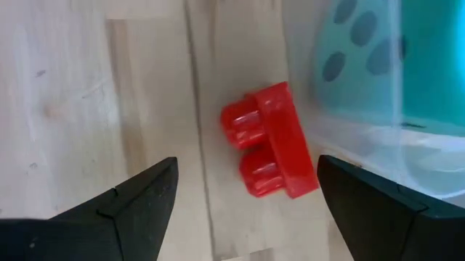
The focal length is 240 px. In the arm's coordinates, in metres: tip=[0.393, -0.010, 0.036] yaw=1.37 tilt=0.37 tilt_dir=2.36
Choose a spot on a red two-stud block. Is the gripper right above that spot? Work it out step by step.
Red two-stud block: pixel (260, 124)
Where the gripper would land: (233, 154)
Gap right in the picture ≈ 0.008 m
Gap up in the picture ≈ 0.020 m
Picture right, in the arm's axes = (cos(yaw), sin(yaw)) = (cos(1.37), sin(1.37)) = (0.199, 0.980)
Picture up, in the arm's axes = (-sin(yaw), cos(yaw)) = (-0.980, 0.199)
Move = gap right × picture right + gap up × picture up = 0.008 × (0.199, 0.980) + 0.020 × (-0.980, 0.199) = (-0.018, 0.012) m
New position = tip + move = (0.393, -0.010) + (-0.018, 0.012) = (0.375, 0.002) m
Distance to move = √((-0.018)² + 0.012²) = 0.022 m
Lined up (within 0.02 m)? 0.022 ≥ 0.02, so no
